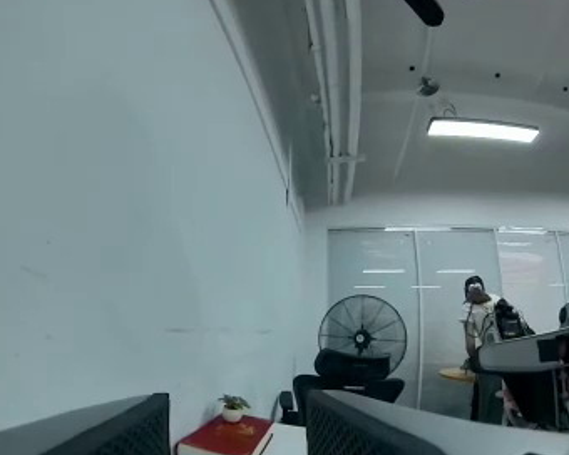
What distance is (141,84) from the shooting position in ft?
1.388

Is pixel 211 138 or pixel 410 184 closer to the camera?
pixel 211 138

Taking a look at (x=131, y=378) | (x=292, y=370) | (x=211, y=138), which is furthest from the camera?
(x=292, y=370)

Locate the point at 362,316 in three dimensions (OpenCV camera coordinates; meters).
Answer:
(0.709, 0.771, 2.141)

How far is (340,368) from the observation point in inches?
38.06

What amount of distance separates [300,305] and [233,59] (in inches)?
85.09

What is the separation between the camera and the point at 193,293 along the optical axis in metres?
0.562

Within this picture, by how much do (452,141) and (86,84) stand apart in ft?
12.790

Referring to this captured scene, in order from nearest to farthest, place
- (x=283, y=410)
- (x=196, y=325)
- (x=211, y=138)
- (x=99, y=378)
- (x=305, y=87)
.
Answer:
(x=99, y=378) < (x=196, y=325) < (x=211, y=138) < (x=283, y=410) < (x=305, y=87)

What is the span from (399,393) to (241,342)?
76.8 centimetres

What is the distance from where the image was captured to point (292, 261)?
204.7 centimetres

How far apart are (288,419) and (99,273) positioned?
4.878 ft

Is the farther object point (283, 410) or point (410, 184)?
point (410, 184)

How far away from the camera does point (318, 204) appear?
3.277m

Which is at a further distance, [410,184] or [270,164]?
[410,184]

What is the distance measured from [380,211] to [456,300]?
1.356 metres

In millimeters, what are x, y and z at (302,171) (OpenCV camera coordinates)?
(222, -692, 3166)

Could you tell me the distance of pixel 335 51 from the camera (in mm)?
1453

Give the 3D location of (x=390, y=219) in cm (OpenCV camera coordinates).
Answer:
(129.6, -11.2, 307.9)

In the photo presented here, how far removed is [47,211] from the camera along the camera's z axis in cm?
23.0

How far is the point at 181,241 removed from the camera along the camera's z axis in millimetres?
531

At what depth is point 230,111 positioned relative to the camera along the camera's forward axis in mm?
886

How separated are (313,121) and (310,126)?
7.7cm
